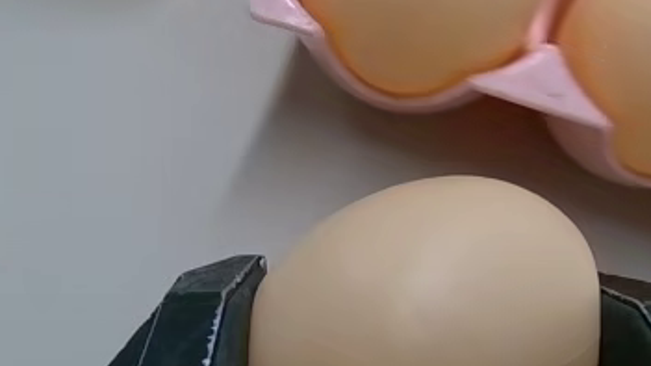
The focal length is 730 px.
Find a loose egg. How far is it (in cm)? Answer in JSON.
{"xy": [427, 339], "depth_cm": 7.5}
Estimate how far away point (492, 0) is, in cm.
10.7
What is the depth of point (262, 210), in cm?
12.2
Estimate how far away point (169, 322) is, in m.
0.076
